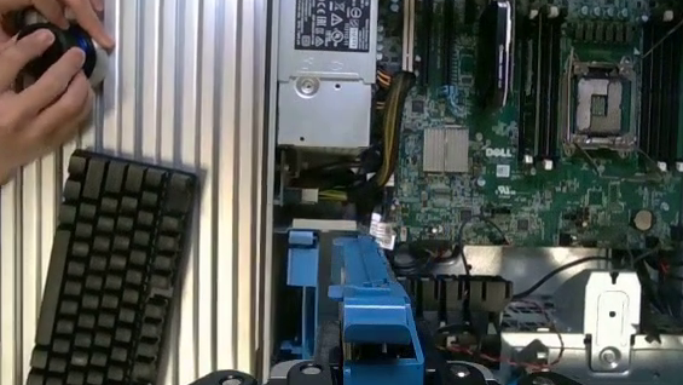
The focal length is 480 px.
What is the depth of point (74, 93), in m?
0.435
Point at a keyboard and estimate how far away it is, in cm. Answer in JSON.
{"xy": [114, 275], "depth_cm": 45.7}
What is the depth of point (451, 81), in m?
0.472
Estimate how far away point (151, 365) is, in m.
0.465
